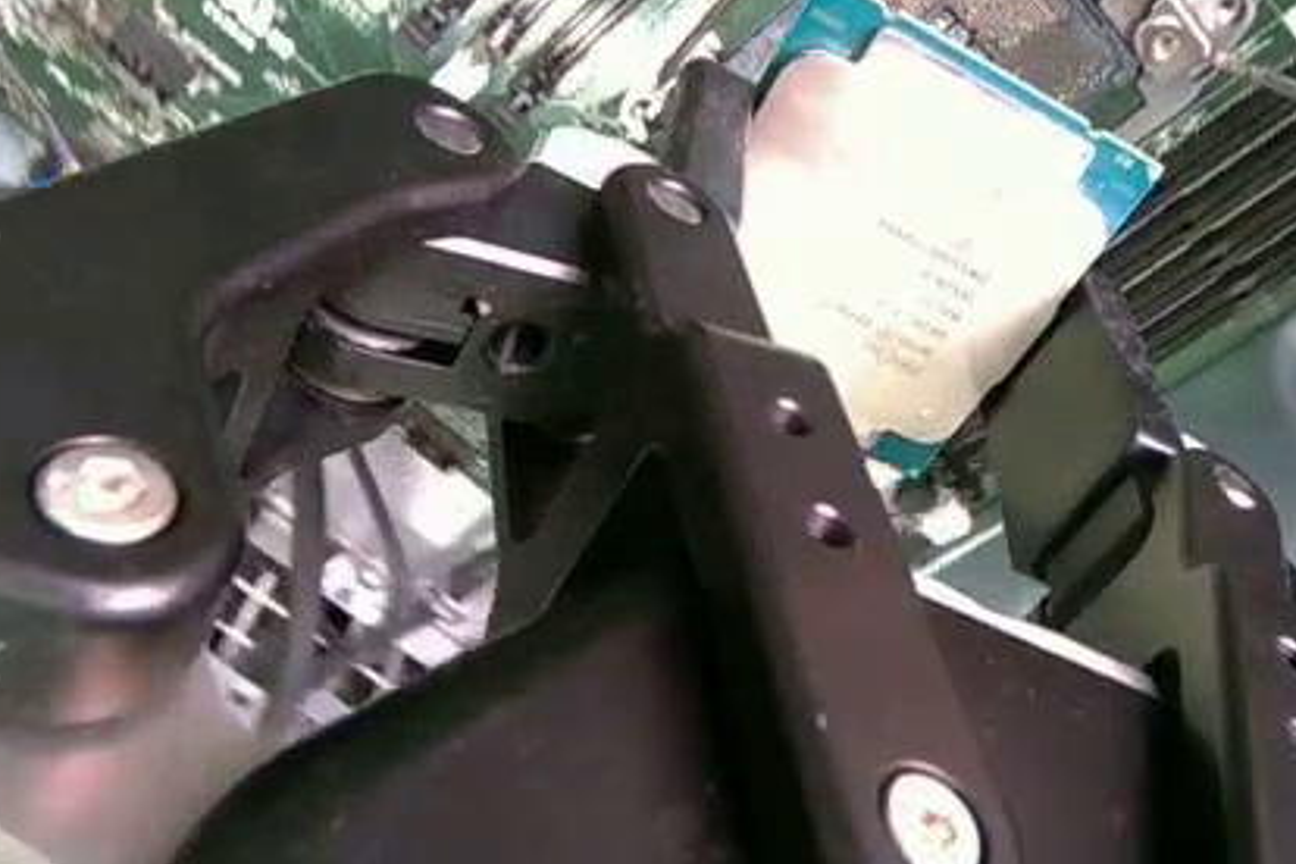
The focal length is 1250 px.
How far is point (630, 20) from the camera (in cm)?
22.7
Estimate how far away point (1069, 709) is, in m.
0.087
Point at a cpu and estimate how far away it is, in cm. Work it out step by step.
Location: (940, 214)
Endpoints: (742, 142), (1047, 328)
Size in the image = √((1047 − 742)² + (328 − 142)²) = 357 px
Real size ≈ 4.3 cm
Distance from the camera = focal length × real size ÷ size in the image = 1250 × 4.3 ÷ 357 = 15.1 cm
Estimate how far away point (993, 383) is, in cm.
15.3
